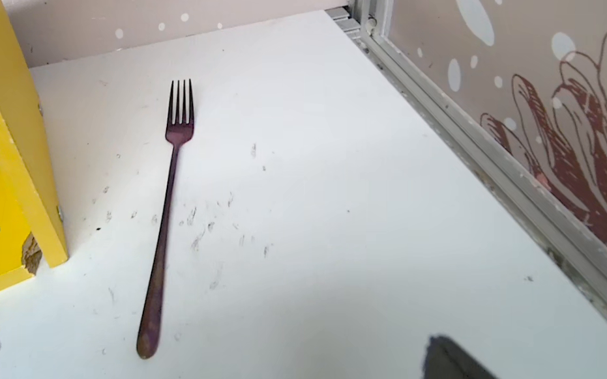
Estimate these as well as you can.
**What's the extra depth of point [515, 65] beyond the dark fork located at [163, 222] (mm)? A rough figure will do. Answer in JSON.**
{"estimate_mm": 100}

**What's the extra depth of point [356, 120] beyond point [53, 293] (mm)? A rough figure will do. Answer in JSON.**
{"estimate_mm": 118}

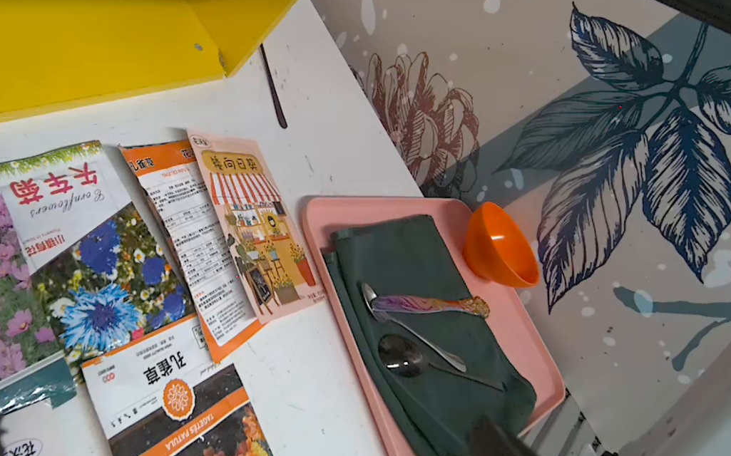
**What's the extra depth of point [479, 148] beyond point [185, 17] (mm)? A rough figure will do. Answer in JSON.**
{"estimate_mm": 289}

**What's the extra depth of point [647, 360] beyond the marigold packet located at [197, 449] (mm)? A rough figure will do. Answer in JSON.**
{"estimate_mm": 412}

